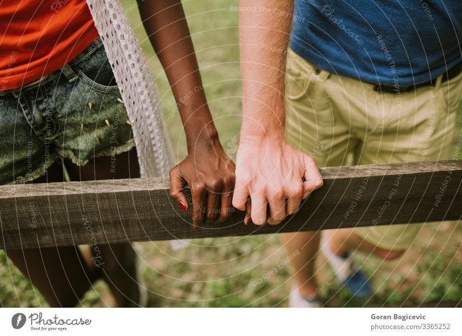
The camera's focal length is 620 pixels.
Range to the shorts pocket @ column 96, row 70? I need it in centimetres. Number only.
165.2
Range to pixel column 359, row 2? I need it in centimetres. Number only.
175.9
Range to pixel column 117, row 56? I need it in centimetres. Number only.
161.8
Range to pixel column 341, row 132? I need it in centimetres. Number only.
202.3
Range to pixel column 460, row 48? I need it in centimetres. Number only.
184.4
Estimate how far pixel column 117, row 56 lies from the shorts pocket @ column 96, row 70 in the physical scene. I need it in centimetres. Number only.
7.8
